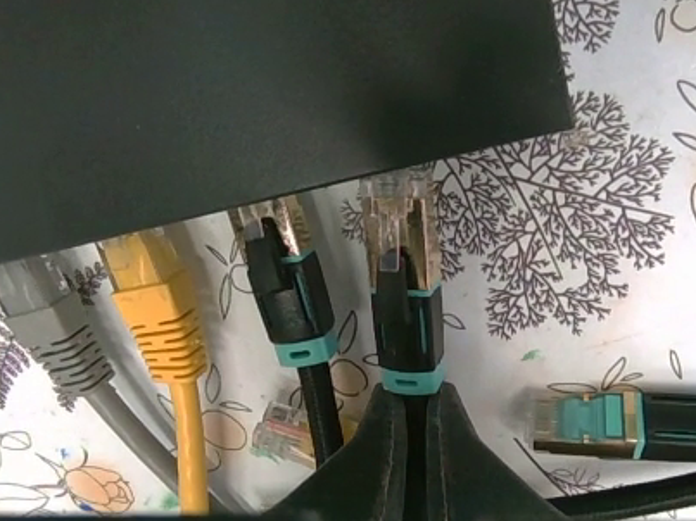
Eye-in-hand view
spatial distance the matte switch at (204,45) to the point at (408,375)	6.6cm
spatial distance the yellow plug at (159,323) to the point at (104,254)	1.7cm
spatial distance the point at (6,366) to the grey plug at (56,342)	3.4cm
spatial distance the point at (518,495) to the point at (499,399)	6.6cm
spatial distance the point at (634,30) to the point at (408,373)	7.3cm
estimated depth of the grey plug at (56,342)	15.3cm
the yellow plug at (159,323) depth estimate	14.0cm
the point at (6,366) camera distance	17.7cm
